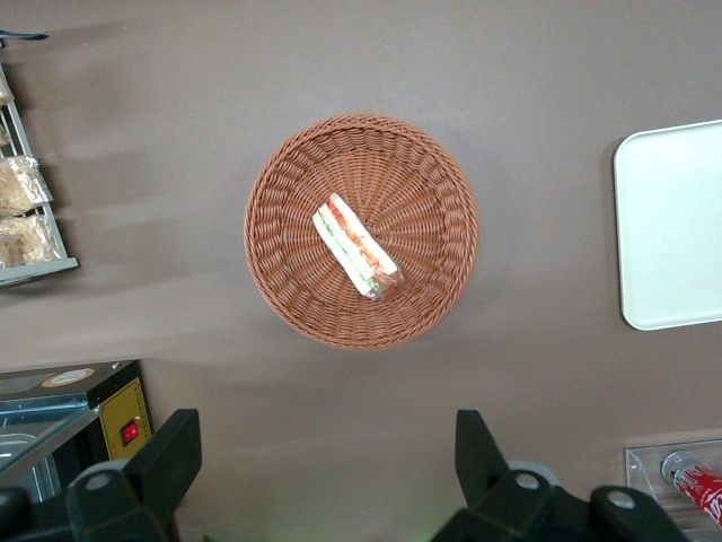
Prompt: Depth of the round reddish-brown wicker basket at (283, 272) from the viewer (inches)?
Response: Around 23.4 in

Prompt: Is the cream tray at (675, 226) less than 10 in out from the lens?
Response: No

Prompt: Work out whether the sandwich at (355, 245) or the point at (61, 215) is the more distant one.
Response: The point at (61, 215)

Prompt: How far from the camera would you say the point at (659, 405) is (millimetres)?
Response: Around 626 mm

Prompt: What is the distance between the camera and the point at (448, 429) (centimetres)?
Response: Around 64.4 cm

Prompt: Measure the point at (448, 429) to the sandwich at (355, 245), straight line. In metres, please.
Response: Around 0.321 m

